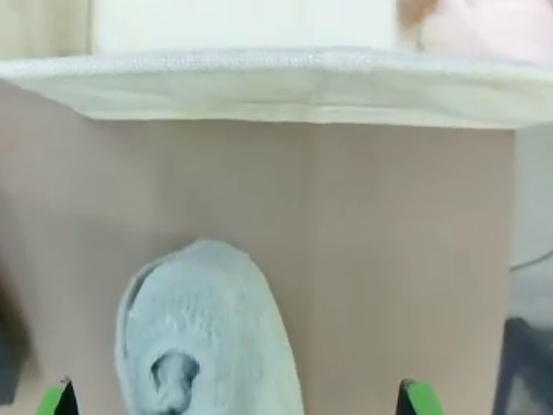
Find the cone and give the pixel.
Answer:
(213,387)

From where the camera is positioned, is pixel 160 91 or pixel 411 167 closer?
pixel 160 91

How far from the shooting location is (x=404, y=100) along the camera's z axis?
0.232 metres

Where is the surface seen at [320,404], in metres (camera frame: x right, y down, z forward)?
(0.028, 0.117, 0.329)

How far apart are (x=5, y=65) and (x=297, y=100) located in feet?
0.405

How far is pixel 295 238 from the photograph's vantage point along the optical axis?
1.055 ft

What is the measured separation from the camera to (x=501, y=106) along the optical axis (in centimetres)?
23.1

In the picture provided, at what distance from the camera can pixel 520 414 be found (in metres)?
1.270

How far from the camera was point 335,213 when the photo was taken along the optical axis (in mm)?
321

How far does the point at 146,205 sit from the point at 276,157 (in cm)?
7.8

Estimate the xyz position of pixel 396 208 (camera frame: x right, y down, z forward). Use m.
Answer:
(0.068, 0.000, 0.321)

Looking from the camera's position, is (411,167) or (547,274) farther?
(547,274)

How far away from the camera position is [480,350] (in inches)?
12.89

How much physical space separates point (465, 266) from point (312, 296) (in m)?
0.091

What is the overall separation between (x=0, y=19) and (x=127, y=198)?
137 millimetres

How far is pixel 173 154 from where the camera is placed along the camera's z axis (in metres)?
0.318

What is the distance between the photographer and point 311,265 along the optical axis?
32.3 cm

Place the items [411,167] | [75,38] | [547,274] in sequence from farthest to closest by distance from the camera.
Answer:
[547,274] > [411,167] > [75,38]
